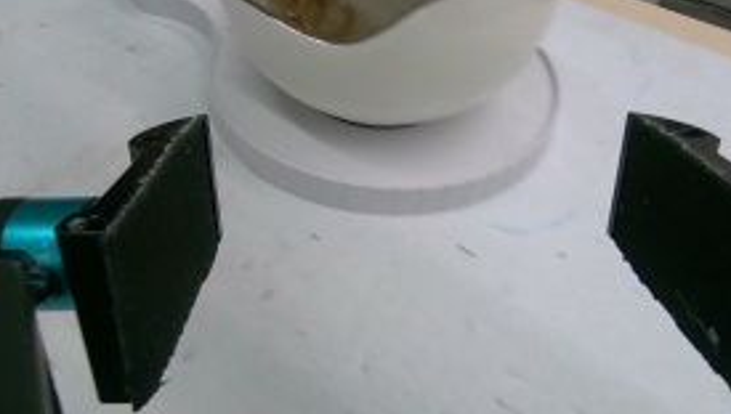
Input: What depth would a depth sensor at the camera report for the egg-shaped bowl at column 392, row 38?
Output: I'd estimate 181 mm.
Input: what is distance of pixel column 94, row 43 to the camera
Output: Its depth is about 296 mm.
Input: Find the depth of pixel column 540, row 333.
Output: Roughly 200 mm from the viewpoint.
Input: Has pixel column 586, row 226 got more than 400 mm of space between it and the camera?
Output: No.
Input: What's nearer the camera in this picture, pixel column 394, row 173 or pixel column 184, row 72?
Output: Closer: pixel column 394, row 173
